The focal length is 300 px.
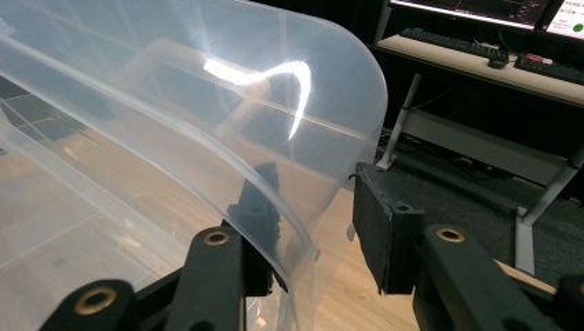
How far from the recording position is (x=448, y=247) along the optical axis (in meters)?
0.06

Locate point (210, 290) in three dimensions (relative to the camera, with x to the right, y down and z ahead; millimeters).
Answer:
(-15, 22, 54)

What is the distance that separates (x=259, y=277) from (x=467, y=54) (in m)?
1.40

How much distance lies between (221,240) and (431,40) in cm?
142.8

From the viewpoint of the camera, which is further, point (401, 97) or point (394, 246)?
point (401, 97)

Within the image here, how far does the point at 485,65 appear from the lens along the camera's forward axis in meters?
1.08

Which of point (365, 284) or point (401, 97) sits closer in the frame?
point (365, 284)

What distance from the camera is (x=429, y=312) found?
65 mm

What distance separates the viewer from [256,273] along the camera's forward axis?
7.5 centimetres

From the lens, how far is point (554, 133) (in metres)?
1.53

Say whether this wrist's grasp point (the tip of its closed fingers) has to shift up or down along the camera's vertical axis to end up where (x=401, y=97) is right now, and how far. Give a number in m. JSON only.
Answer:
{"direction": "up", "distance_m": 0.465}

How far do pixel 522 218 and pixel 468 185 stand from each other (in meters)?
0.32

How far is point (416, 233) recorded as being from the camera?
2.79 inches

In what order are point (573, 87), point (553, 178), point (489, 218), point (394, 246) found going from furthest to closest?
point (489, 218) → point (553, 178) → point (573, 87) → point (394, 246)

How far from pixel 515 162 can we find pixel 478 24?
0.68 meters

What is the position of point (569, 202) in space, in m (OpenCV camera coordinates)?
(1.635, 0.215, 1.749)

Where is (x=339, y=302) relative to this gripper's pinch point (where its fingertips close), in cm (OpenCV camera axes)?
(4.7, 15.3, 23.5)

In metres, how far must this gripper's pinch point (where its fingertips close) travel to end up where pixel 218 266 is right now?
0.06

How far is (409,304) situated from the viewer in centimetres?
35.8

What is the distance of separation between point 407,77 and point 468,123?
47.3cm

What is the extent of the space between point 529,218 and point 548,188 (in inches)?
7.36

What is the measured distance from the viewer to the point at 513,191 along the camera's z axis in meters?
1.78

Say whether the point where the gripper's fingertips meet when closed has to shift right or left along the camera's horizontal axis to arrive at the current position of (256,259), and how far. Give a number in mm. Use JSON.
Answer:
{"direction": "left", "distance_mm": 17}

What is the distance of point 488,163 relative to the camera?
1523 millimetres

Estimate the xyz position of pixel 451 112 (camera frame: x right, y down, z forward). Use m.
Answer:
(0.928, -0.309, 1.733)

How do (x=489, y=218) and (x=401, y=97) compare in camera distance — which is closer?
(x=489, y=218)

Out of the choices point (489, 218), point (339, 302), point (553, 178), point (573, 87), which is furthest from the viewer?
point (489, 218)
